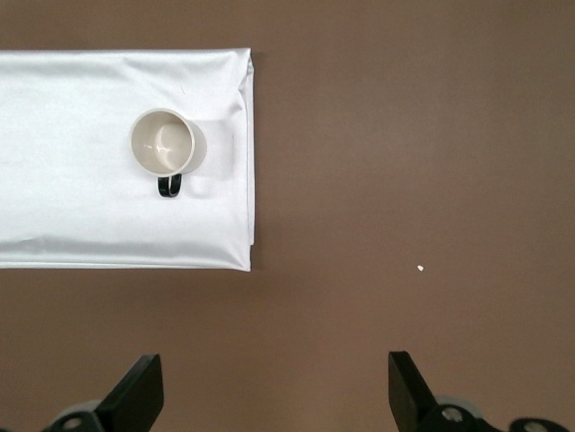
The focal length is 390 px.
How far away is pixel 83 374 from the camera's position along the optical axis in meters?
0.679

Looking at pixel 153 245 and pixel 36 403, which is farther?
pixel 36 403

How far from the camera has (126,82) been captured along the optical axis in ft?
2.029

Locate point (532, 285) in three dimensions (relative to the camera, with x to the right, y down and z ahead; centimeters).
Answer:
(40.3, 11.4, 61.2)

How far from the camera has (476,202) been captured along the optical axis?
606 millimetres

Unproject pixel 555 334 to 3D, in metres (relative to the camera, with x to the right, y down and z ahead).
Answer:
(0.447, 0.198, 0.618)

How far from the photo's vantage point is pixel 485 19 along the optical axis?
57.8cm

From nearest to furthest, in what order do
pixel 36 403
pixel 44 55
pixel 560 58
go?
1. pixel 560 58
2. pixel 44 55
3. pixel 36 403

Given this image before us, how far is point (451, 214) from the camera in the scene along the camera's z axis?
61.0cm

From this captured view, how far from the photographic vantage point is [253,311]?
648 mm

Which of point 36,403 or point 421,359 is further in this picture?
point 36,403

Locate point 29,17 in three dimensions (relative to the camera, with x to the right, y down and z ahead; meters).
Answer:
(-0.409, -0.315, 0.624)

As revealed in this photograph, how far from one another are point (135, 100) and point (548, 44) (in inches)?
25.60

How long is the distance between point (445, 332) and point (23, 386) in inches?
29.09

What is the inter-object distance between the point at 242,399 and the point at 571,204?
63.5 cm

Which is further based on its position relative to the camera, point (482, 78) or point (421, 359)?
point (421, 359)

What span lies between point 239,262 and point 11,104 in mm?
448

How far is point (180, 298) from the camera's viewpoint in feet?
2.146

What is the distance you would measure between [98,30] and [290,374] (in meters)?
0.644

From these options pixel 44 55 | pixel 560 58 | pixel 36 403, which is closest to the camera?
pixel 560 58

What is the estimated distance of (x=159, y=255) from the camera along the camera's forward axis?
637mm

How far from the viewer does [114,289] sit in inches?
25.98

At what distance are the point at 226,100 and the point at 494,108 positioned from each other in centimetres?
42.1
